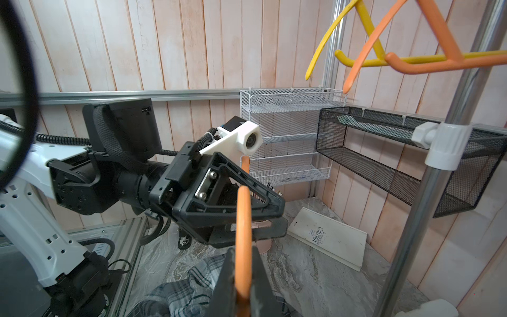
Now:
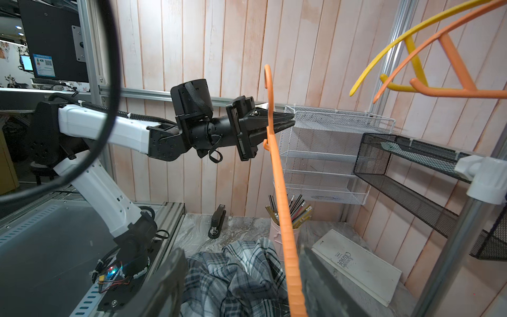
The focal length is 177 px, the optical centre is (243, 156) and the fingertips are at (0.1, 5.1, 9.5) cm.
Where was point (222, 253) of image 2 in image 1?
[188, 280]
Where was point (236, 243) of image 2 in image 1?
[202, 263]
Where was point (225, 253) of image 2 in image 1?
[189, 281]
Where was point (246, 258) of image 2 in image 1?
[214, 282]
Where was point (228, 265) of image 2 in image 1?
[194, 298]
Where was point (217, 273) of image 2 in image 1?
[179, 316]
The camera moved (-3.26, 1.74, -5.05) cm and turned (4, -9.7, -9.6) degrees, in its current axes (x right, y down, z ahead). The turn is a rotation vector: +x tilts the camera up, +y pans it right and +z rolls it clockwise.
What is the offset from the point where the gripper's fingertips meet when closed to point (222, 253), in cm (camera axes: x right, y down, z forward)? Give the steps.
Match in image 1: (188, 280)
Lens distortion: small
With the camera's turn undone = (188, 280) rotated by (-4, 9.7, 9.6) degrees = (197, 284)
Shift in y = 284 - 253 = 31 px
Pixels from centre = 284 - 156 = 128 px
Depth = (focal length * move down - pixels from centre * move ahead) / shift = (177 * 1.74 - 128 * (-5.05)) / 31 = (307.98 - (-646.4)) / 31 = 954.38 / 31 = 30.8 cm
Right of the camera: about -3.6 cm
Down from the camera: about 15.7 cm
Offset = (right, down, depth) - fingertips = (-3.6, 15.7, 30.8) - (0.1, 5.1, 9.5) = (-3.7, 10.6, 21.3) cm
Between the fingers? no
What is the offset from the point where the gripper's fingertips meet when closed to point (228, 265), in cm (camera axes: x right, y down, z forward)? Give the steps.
Match in image 1: (194, 298)
Lens distortion: small
With the camera's turn undone = (194, 298) rotated by (-4, 9.7, 9.6) degrees = (199, 304)
Shift in y = 304 - 265 = 39 px
Pixels from centre = 304 - 156 = 148 px
Depth = (focal length * move down - pixels from centre * move ahead) / shift = (177 * 1.74 - 148 * (-5.05)) / 39 = (307.98 - (-747.4)) / 39 = 1055.38 / 39 = 27.1 cm
Right of the camera: about -2.3 cm
Down from the camera: about 15.5 cm
Offset = (right, down, depth) - fingertips = (-2.3, 15.5, 27.1) - (0.1, 5.1, 9.5) = (-2.4, 10.4, 17.6) cm
Between the fingers? no
